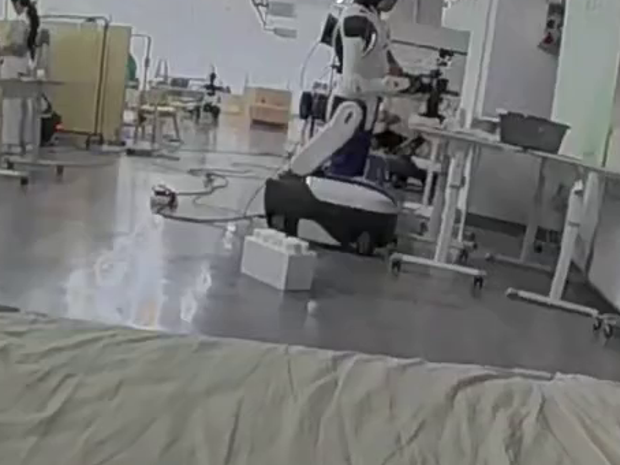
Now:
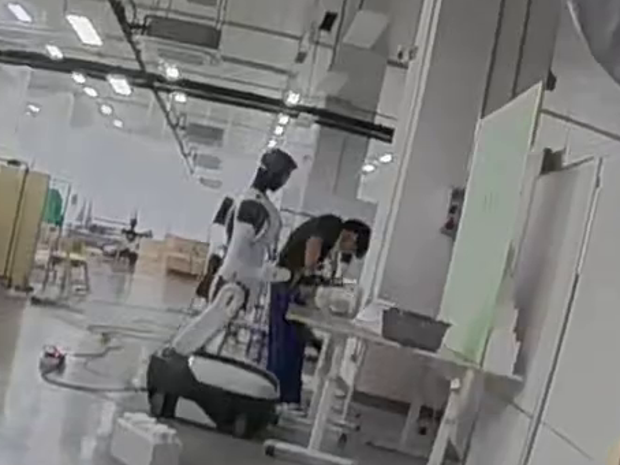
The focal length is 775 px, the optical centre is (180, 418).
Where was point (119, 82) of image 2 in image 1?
out of view
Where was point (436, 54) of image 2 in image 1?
out of view
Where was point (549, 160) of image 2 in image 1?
out of view
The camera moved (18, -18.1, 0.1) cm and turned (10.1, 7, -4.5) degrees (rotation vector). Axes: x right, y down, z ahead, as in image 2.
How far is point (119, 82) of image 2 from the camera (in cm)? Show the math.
Match in image 1: out of view, so can't triangulate
Depth ≈ 673.8 cm
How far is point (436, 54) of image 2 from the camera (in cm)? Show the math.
Match in image 1: out of view, so can't triangulate
Depth ≈ 522.9 cm
